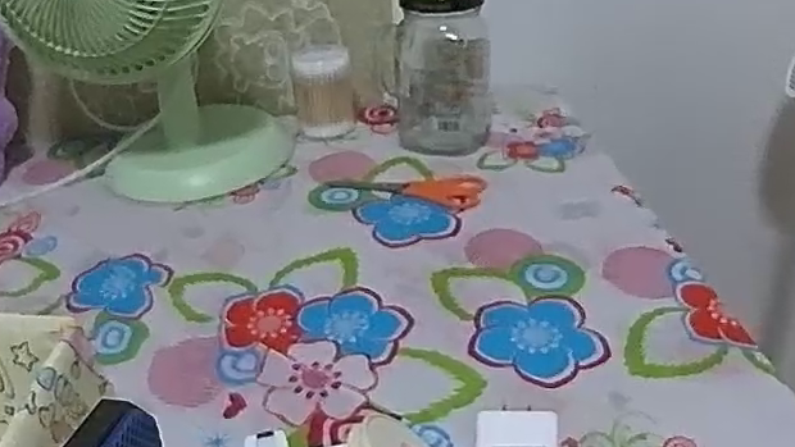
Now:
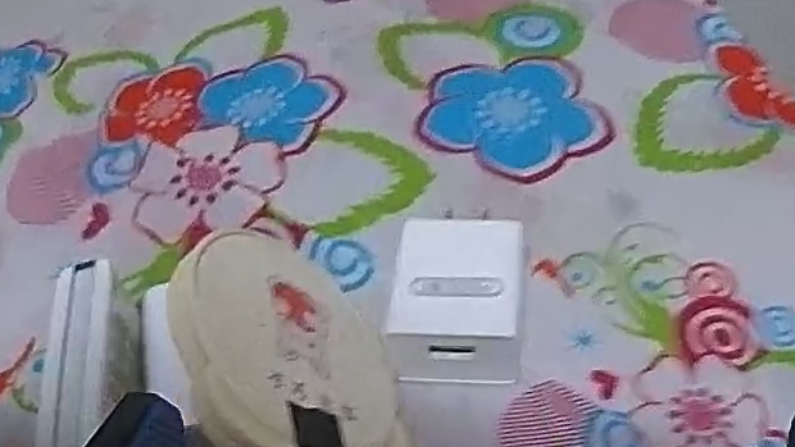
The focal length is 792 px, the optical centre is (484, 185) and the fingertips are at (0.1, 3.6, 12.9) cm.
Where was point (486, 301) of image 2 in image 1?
out of view
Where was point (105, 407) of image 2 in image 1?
out of view
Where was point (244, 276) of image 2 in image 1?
[389, 442]
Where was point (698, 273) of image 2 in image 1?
[671, 444]
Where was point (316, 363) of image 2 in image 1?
out of view
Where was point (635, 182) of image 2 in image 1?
[626, 385]
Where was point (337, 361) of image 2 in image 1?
out of view
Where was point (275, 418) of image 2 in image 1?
out of view
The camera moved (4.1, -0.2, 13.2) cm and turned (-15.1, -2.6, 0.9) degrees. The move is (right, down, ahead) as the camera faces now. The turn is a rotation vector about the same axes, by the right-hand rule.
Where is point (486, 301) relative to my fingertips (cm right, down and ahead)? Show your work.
In image 1: out of view, so can't triangulate
Estimated depth ≈ 22.6 cm
Right of the camera = (x - centre x) · depth / focal length = (486 - 484) · 22.6 / 792 = 0.1 cm
Down from the camera = (y - centre y) · depth / focal length = (301 - 185) · 22.6 / 792 = 3.3 cm
Offset = (right, down, depth) - fingertips = (0.1, 3.3, 22.6) - (0.1, 3.6, 12.9) = (0.0, -0.3, 9.7) cm
Is that point where the fingertips would close? no
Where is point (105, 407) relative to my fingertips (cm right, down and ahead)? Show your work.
In image 1: out of view, so can't triangulate
Estimated depth ≈ 18.5 cm
Right of the camera ≈ -9.9 cm
Down from the camera ≈ 5.9 cm
Offset = (right, down, depth) - fingertips = (-9.9, 5.9, 18.5) - (0.1, 3.6, 12.9) = (-10.0, 2.3, 5.6) cm
Is that point where the fingertips would close? no
